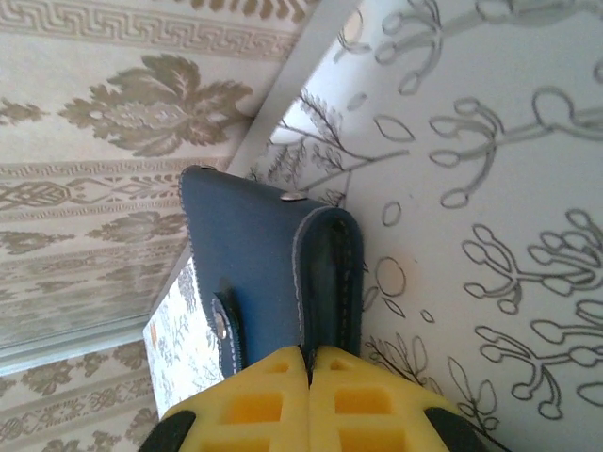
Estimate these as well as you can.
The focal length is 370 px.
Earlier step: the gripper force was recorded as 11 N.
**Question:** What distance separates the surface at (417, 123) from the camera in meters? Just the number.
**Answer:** 0.07

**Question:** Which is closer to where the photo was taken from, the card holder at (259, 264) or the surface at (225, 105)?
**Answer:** card holder at (259, 264)

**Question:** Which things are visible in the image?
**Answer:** The image shows a dark blue leather-like case with metal snaps, a pale surface with a botanical line pattern, patterned wallpaper and yellow gripper fingers.

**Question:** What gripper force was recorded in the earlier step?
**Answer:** The recorded gripper force was 11 N.

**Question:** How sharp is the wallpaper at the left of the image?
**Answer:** It is slightly soft, though its pattern can still be made out.

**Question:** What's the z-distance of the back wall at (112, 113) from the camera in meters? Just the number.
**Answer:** 0.14

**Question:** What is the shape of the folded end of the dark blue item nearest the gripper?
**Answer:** It is a rounded, narrow loop.

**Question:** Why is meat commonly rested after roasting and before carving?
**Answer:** Resting helps the meat retain more of its juices when it is carved.

